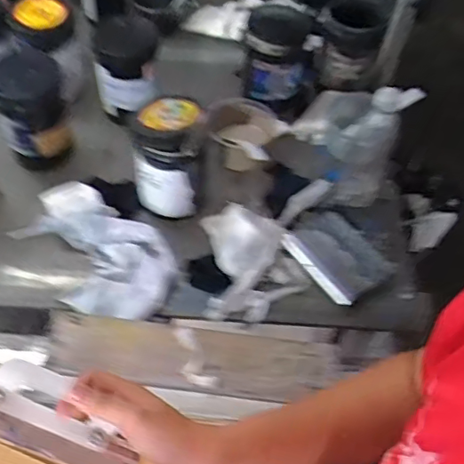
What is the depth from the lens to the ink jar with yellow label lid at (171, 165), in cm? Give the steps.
Edge pixels: (167, 96), (167, 219)
Actual size parallel to the image plane ≈ 18.0 cm
Apparent size = 219 - 96 = 123 px
Focal length ≈ 540 px
Depth = focal length * actual size / apparent size = 540 * 18.0 / 123 = 79.0 cm
